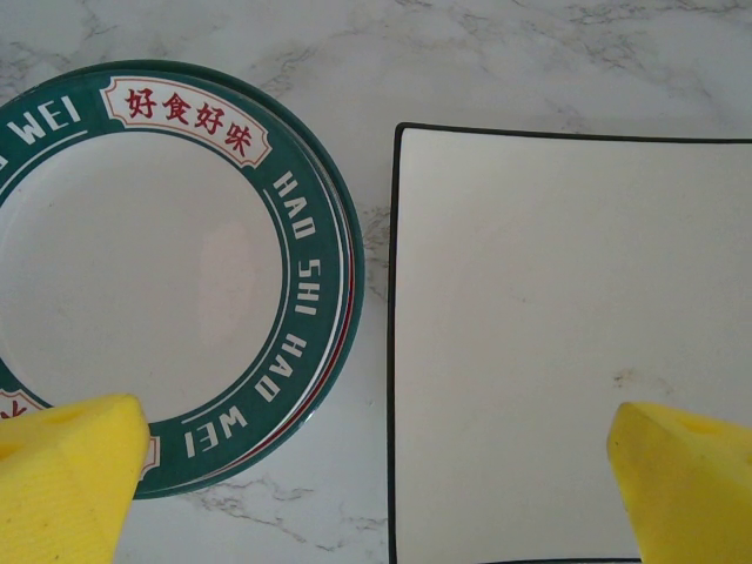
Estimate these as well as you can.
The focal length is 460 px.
Straight-line from the fingertips, is the green-rimmed round plate at [176, 270] at most 200mm away? Answer yes or no. Yes
Quick one: is the gripper right or left of the square white plate at [565, 342] in the frame? Left
